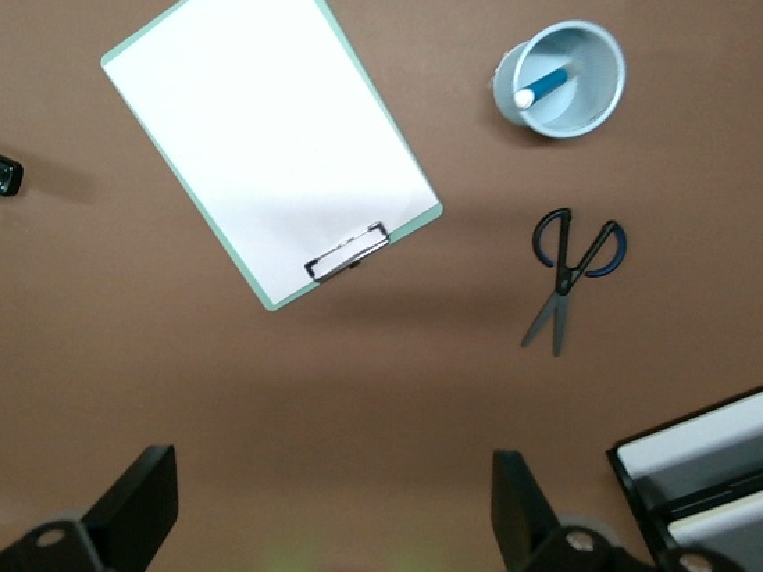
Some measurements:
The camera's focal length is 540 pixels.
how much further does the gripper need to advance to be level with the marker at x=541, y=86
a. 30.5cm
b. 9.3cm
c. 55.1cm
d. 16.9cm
a. 30.5cm

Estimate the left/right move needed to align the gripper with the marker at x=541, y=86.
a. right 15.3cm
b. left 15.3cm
a. right 15.3cm

